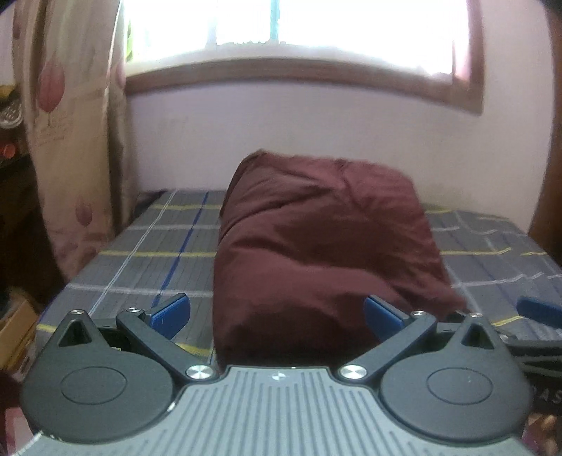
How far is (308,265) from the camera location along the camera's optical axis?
0.835 feet

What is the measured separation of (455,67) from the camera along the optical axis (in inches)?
23.40

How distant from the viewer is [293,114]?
0.657 m

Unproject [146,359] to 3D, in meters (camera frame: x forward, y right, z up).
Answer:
(0.063, -0.038, -0.035)

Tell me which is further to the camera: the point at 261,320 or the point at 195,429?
the point at 261,320

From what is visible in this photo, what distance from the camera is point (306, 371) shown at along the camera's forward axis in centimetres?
6.4

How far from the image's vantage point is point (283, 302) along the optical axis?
21.0 cm

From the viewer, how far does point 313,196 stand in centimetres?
29.6

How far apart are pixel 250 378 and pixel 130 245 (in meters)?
0.513

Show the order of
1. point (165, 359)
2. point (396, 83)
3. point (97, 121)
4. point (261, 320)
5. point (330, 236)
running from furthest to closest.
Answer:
point (396, 83)
point (97, 121)
point (330, 236)
point (261, 320)
point (165, 359)

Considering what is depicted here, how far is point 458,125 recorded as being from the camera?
2.066 ft

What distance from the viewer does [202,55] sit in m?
0.581

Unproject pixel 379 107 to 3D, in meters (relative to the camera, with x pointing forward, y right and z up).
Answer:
(0.635, 0.283, 0.366)

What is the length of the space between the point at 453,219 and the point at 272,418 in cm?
77.1

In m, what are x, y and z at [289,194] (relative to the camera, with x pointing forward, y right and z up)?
(0.303, 0.013, 0.050)

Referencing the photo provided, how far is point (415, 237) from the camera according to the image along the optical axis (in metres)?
0.258

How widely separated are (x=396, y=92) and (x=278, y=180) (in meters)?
0.554

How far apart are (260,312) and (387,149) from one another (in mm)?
669

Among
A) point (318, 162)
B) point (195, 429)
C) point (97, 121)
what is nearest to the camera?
point (195, 429)

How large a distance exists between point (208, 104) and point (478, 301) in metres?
0.776

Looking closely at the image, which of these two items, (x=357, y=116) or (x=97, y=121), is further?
(x=357, y=116)

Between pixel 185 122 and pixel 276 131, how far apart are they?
0.261 m

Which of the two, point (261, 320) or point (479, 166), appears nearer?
point (261, 320)
